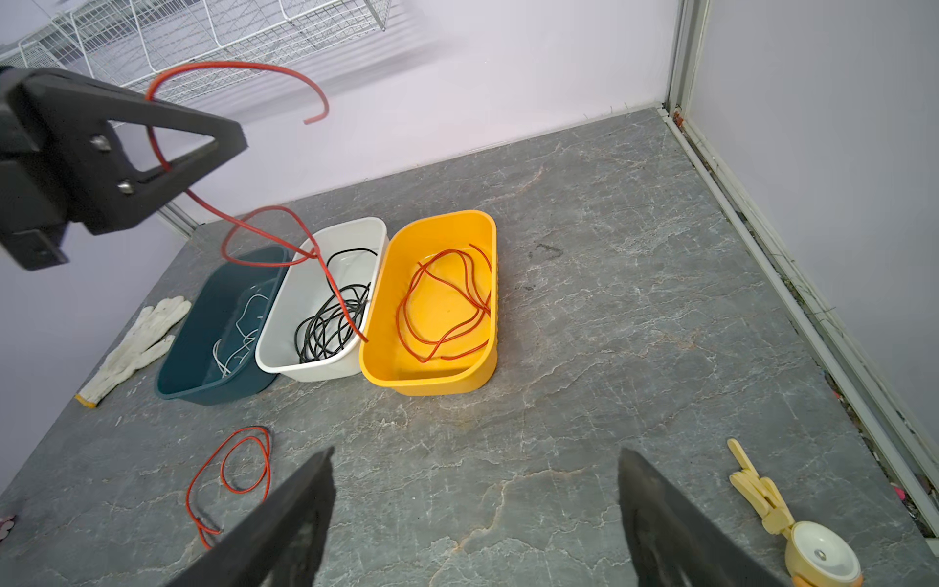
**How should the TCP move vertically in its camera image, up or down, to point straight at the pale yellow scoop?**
down

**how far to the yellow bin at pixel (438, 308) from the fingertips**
approximately 37.6 centimetres

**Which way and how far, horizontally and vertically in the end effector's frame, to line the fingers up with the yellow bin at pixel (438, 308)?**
left 4.7 centimetres, down 15.5 centimetres

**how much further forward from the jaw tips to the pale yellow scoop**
approximately 4.9 centimetres

